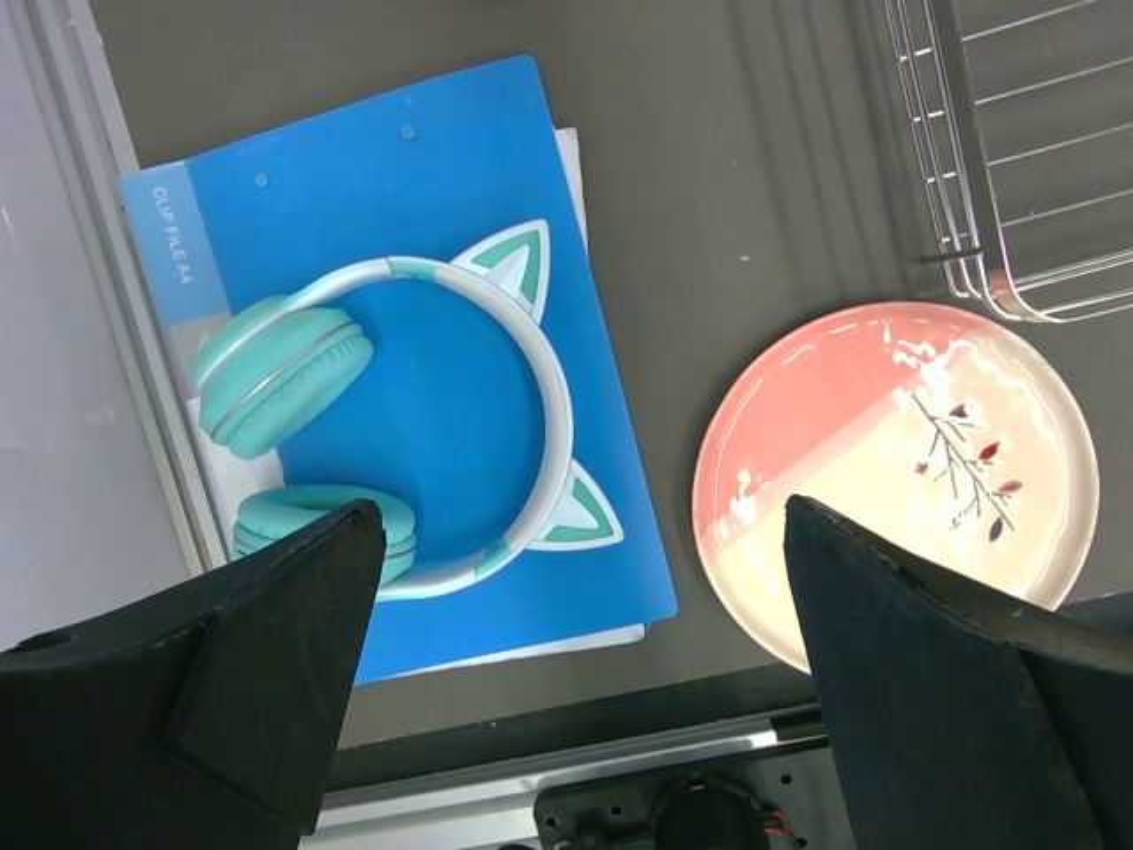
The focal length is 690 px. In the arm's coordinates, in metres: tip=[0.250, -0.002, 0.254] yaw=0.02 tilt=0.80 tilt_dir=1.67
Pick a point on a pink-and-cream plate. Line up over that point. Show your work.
Pink-and-cream plate: pixel (914, 417)
Spot straight below the gripper: (619, 430)
Error right in the image ~ 0.155 m
Error up in the image ~ 0.008 m
Image right, in the arm's axes = (cos(yaw), sin(yaw)) = (cos(0.02), sin(0.02)) = (1.000, 0.020)
Image up, in the arm's axes = (-sin(yaw), cos(yaw)) = (-0.020, 1.000)
Move = error right * image right + error up * image up = 0.155 * (1.000, 0.020) + 0.008 * (-0.020, 1.000) = (0.155, 0.011) m
Goal = tip + move = (0.250, -0.002) + (0.155, 0.011) = (0.405, 0.009) m
Distance to move = sqrt(0.155**2 + 0.011**2) = 0.155 m
Lined up already (within 0.02 m)? 0.155 >= 0.02, so no
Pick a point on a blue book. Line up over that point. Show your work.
Blue book: pixel (422, 169)
Spot straight below the gripper: (619, 430)
Error right in the image ~ -0.105 m
Error up in the image ~ 0.140 m
Image right, in the arm's axes = (cos(yaw), sin(yaw)) = (cos(0.02), sin(0.02)) = (1.000, 0.020)
Image up, in the arm's axes = (-sin(yaw), cos(yaw)) = (-0.020, 1.000)
Move = error right * image right + error up * image up = -0.105 * (1.000, 0.020) + 0.140 * (-0.020, 1.000) = (-0.108, 0.138) m
Goal = tip + move = (0.250, -0.002) + (-0.108, 0.138) = (0.142, 0.136) m
Distance to move = sqrt((-0.108)**2 + 0.138**2) = 0.175 m
Lined up already (within 0.02 m)? 0.175 >= 0.02, so no
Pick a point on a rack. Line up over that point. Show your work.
Rack: pixel (1017, 87)
Spot straight below the gripper: (619, 430)
Error right in the image ~ 0.202 m
Error up in the image ~ 0.175 m
Image right, in the arm's axes = (cos(yaw), sin(yaw)) = (cos(0.02), sin(0.02)) = (1.000, 0.020)
Image up, in the arm's axes = (-sin(yaw), cos(yaw)) = (-0.020, 1.000)
Move = error right * image right + error up * image up = 0.202 * (1.000, 0.020) + 0.175 * (-0.020, 1.000) = (0.199, 0.179) m
Goal = tip + move = (0.250, -0.002) + (0.199, 0.179) = (0.449, 0.177) m
Distance to move = sqrt(0.199**2 + 0.179**2) = 0.268 m
Lined up already (within 0.02 m)? 0.268 >= 0.02, so no
